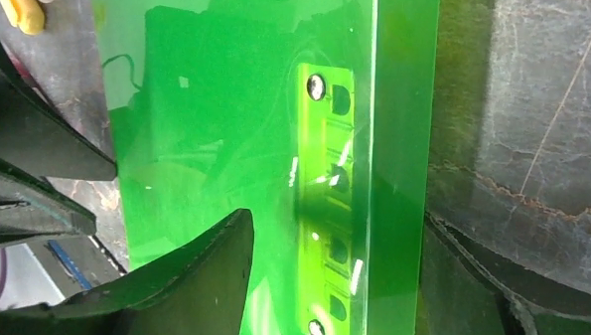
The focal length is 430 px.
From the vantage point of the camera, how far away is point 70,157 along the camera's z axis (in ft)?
0.983

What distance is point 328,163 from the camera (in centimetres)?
13.5

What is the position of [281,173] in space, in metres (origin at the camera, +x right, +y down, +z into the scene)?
(-0.004, 0.002, 0.157)

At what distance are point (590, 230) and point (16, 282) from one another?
2.166 ft

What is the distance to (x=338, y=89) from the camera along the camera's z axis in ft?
0.414

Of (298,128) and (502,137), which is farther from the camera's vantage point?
(298,128)

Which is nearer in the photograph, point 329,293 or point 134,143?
point 329,293

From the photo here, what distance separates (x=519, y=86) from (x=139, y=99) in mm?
202

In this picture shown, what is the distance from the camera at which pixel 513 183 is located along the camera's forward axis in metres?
0.124

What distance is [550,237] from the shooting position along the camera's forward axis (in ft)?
0.392

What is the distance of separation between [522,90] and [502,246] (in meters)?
0.049

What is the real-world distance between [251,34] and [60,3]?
22.0cm

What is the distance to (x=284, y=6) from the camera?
140mm

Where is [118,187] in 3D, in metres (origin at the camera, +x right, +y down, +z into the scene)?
(-0.123, 0.014, 0.315)

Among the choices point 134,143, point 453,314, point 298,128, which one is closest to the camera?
point 453,314

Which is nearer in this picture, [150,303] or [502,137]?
[150,303]

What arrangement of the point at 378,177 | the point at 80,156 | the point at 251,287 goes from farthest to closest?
the point at 80,156
the point at 251,287
the point at 378,177

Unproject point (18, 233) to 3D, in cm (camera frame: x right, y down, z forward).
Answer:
(-14.8, 3.5, 24.6)

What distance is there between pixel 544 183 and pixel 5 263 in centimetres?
67.4

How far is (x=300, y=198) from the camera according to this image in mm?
151

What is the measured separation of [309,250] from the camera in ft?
0.497

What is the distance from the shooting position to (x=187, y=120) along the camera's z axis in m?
0.209

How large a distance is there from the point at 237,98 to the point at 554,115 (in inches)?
4.42
